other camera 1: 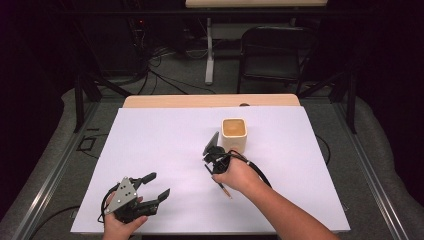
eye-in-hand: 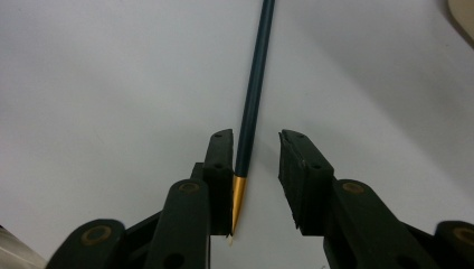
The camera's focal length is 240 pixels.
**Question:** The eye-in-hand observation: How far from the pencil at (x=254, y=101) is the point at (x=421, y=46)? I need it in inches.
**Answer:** 3.5

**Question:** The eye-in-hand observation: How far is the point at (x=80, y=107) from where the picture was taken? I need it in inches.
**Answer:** 5.4

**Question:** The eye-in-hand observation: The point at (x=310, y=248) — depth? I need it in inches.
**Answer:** 5.8

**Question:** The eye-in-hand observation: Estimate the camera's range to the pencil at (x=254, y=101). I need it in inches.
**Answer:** 5.1

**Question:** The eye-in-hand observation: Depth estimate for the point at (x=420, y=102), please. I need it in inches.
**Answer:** 5.1

